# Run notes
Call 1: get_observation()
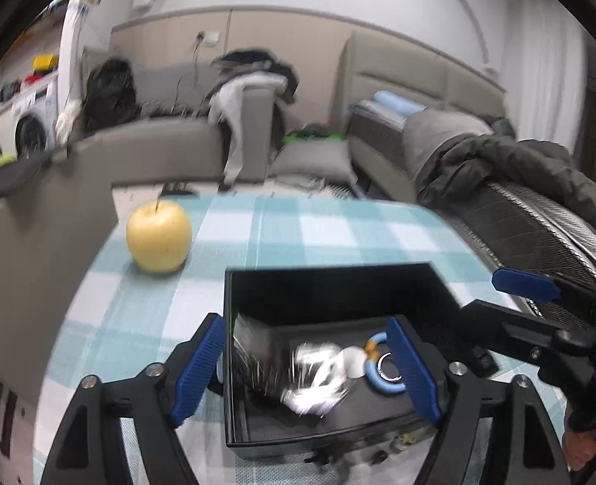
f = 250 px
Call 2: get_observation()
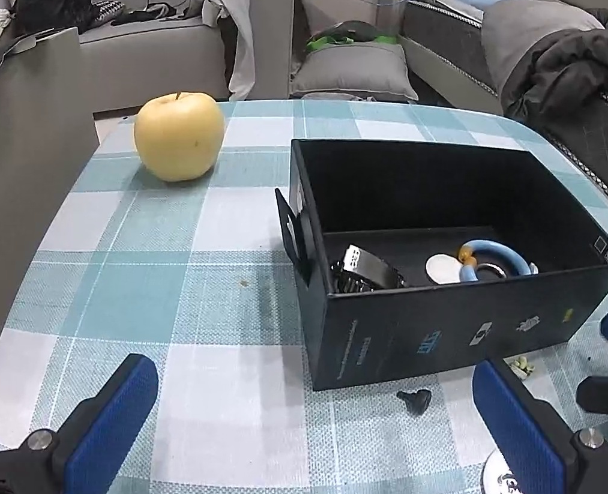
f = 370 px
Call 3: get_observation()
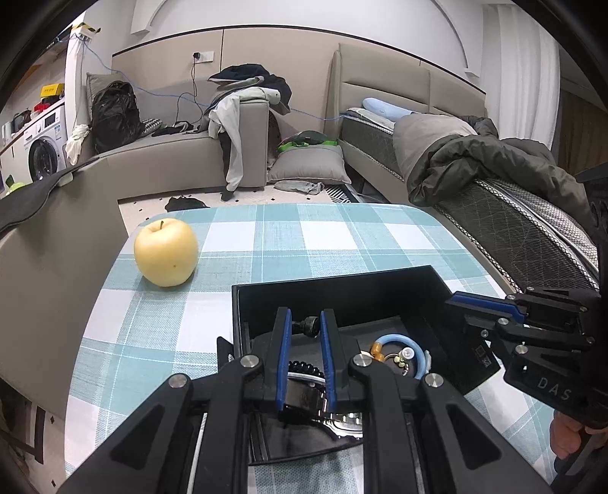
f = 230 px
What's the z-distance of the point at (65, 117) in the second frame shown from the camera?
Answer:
329 mm
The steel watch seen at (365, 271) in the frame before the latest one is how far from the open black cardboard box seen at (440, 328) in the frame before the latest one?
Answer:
48 mm
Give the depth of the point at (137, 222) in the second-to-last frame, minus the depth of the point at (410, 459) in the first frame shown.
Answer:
138 mm
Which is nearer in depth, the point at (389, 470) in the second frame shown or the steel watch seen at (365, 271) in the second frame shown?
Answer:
the point at (389, 470) in the second frame shown
